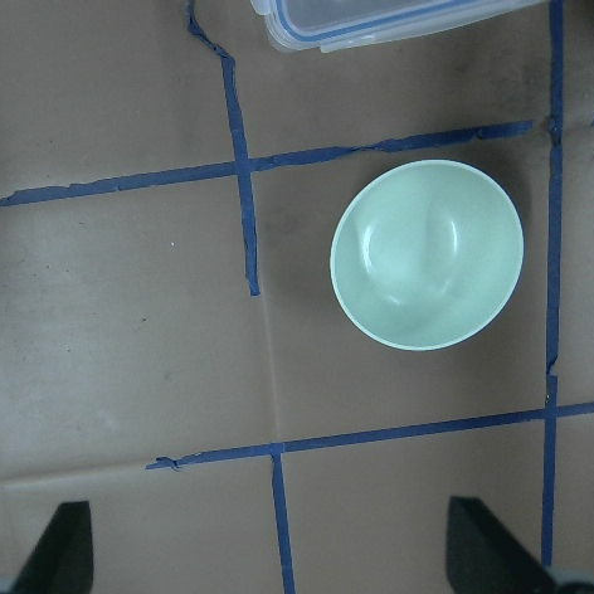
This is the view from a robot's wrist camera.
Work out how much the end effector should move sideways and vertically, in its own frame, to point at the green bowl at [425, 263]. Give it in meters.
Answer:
right: 0.145 meters and up: 0.061 meters
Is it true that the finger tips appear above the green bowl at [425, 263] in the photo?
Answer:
no
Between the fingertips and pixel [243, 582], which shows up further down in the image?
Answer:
pixel [243, 582]
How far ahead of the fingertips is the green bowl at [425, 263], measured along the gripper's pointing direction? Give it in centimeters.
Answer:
30.1 centimeters
